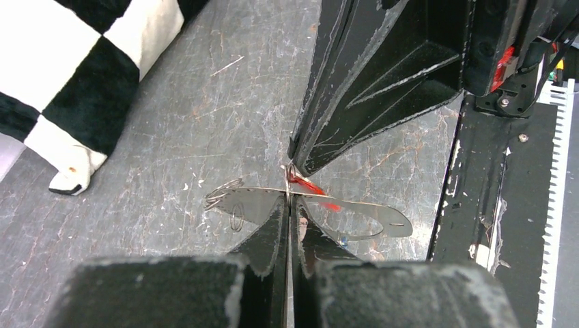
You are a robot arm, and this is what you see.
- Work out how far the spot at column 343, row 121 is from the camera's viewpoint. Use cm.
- 12.5 centimeters
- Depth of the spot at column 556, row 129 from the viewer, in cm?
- 38.6 centimeters
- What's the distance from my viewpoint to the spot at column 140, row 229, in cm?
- 43.8 centimeters
